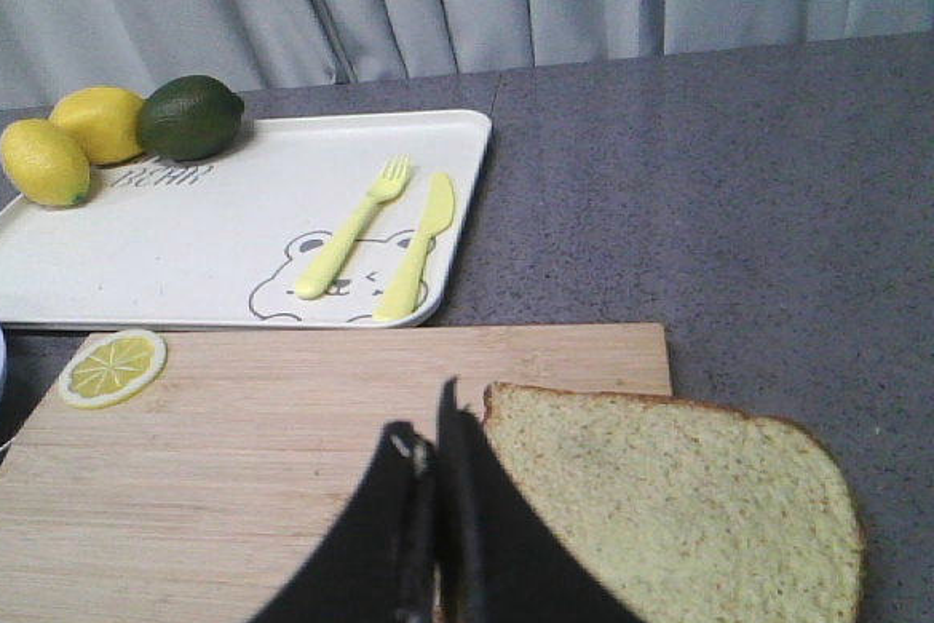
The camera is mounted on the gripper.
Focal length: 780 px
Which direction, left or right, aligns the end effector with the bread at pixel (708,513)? right
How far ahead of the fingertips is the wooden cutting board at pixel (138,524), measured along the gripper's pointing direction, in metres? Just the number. 0.190
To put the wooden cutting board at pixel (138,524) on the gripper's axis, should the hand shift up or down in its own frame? down
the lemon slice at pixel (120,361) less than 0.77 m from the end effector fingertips Yes.
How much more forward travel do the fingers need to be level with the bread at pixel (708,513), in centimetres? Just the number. 14.2
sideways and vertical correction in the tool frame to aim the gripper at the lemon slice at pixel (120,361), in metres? left by 0.170 / down by 0.135
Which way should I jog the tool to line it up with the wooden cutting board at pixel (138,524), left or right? left
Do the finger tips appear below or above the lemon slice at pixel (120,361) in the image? Below.
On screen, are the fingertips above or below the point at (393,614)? Above.
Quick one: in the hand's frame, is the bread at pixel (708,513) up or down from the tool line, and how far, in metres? down by 0.117
